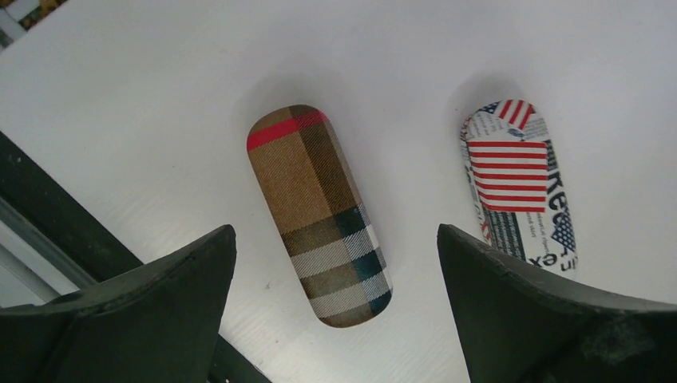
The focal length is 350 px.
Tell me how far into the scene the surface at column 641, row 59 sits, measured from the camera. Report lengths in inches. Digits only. 11.9
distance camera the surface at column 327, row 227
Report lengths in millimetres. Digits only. 223
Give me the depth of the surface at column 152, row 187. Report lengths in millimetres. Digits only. 239
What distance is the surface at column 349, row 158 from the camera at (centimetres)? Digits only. 26.1
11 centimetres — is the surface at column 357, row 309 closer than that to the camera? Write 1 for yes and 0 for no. 0
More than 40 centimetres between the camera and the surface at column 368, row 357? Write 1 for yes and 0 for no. 0
